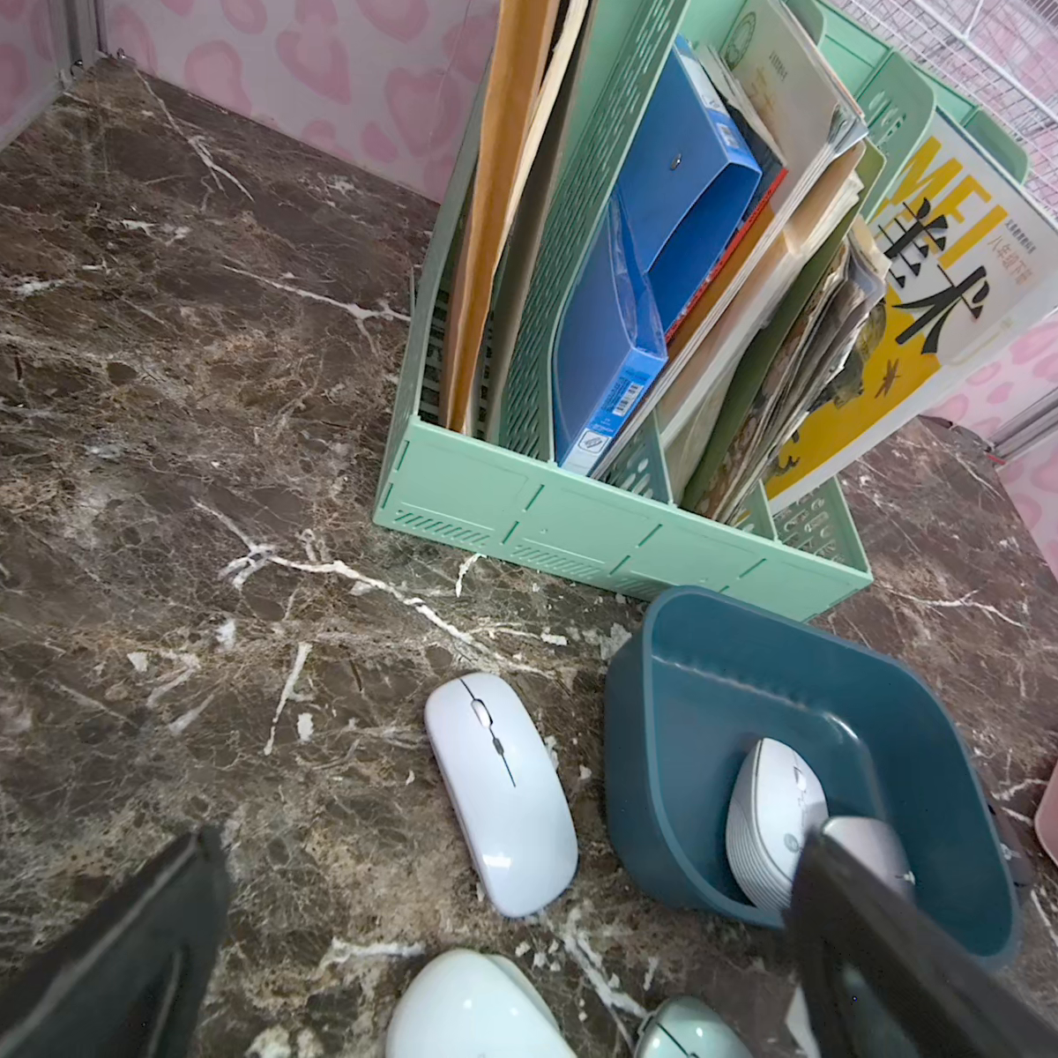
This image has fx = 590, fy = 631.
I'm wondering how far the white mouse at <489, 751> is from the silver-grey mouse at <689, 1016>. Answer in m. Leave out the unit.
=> 0.150
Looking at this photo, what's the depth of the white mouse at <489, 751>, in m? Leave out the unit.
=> 0.300
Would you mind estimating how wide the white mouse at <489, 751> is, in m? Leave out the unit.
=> 0.054
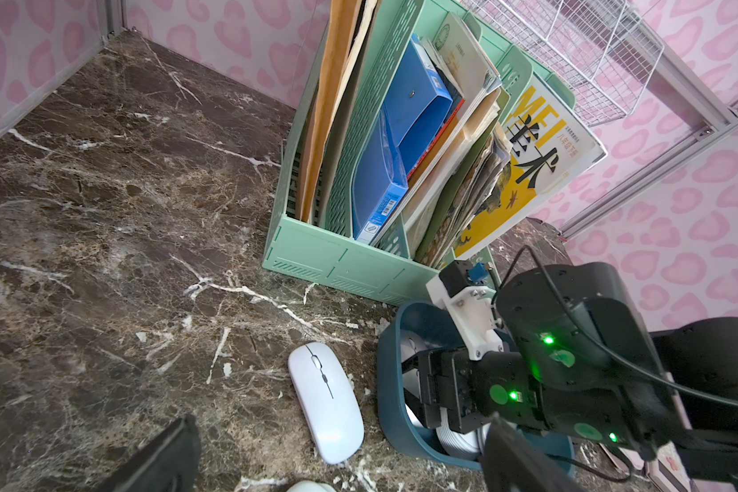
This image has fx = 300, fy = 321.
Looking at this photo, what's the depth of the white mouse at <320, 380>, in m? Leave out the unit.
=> 0.305
